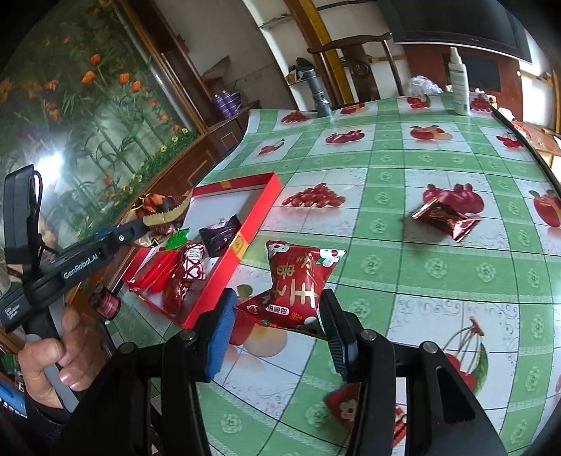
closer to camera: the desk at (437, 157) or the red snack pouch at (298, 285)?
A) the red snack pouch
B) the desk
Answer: A)
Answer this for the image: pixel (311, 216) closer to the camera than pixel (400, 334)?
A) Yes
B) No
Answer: B)
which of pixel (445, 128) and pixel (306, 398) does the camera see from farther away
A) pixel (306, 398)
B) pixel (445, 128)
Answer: B)
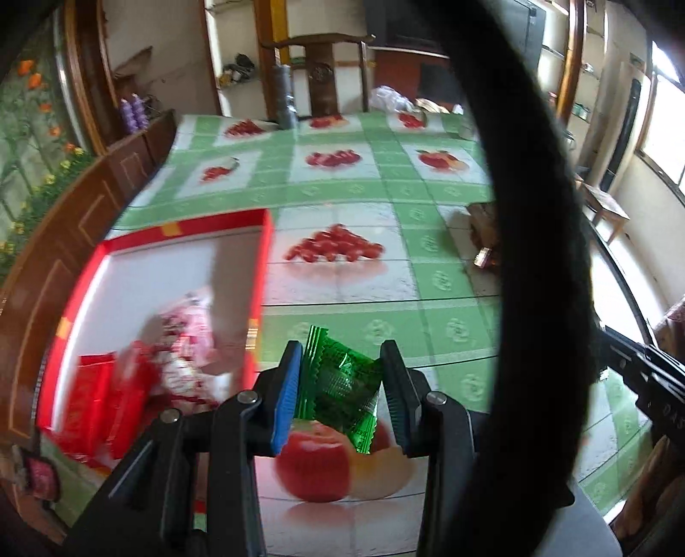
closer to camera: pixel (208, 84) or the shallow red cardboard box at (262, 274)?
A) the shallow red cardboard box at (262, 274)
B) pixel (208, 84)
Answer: A)
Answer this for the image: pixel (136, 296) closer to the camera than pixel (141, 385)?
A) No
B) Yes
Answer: A)
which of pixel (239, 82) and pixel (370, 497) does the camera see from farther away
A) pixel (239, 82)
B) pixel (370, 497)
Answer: A)
